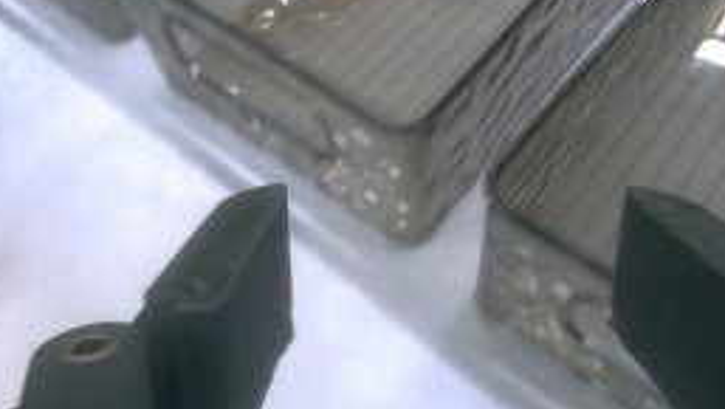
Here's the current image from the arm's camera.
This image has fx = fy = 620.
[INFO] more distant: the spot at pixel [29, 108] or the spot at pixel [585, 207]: The spot at pixel [29, 108].
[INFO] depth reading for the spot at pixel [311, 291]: 9.2 inches.
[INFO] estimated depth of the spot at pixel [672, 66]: 10.5 inches.
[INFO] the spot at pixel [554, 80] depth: 10.3 inches.
